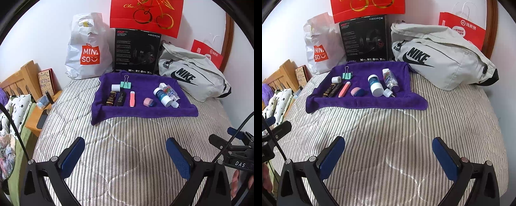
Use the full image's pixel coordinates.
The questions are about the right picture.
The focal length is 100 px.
Tell which is farther away: the pink stick @ [344, 89] or the spot at [350, 41].
The spot at [350, 41]
Give the depth of the purple towel @ [366, 102] relative to the camera. In cm, please.
About 27.1 centimetres
Depth to the spot at [382, 75], please. In cm, please.
About 38.3 centimetres
What's the camera depth reading for the spot at [459, 66] (cm)?
About 23.1 centimetres
In this image, which is closer: the spot at [342, 28] or the spot at [332, 173]?
The spot at [332, 173]
From where this photo was taken, how far away is the spot at [338, 91] (cm)?
About 33.9 centimetres
distance from camera to the spot at [310, 68] (cm)?
About 43.7 centimetres
